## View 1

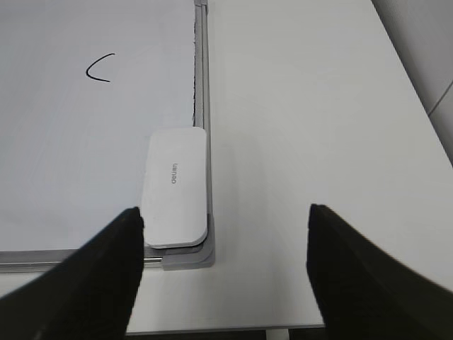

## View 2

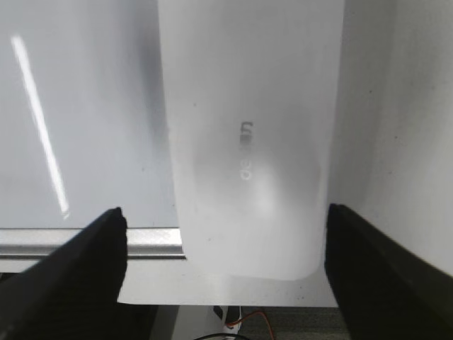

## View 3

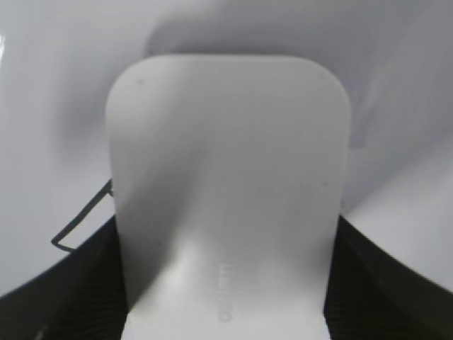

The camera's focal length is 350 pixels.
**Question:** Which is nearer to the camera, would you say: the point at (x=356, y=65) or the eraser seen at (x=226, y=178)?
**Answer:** eraser seen at (x=226, y=178)

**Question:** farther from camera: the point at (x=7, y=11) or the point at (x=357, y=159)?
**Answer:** point at (x=357, y=159)

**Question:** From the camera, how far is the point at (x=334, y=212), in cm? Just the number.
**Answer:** 10.0

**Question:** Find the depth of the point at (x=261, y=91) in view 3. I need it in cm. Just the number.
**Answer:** 9.2

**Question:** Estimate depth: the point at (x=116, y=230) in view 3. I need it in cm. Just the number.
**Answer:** 10.0

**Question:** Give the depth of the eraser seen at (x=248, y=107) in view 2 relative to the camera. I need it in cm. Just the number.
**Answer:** 13.7

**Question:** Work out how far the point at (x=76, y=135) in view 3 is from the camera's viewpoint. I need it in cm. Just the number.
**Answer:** 13.7

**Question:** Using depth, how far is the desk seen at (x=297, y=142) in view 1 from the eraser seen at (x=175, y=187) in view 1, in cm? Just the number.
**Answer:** 16.1

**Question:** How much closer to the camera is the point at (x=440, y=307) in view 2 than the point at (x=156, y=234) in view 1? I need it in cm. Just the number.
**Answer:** 24.4

